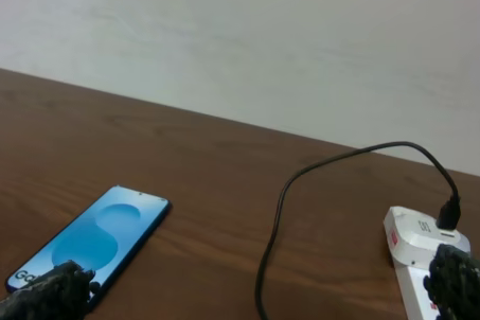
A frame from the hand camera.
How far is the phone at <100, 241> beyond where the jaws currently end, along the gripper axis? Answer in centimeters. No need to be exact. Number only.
19

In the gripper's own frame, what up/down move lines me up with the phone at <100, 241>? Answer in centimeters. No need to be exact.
down by 13

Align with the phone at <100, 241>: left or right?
left

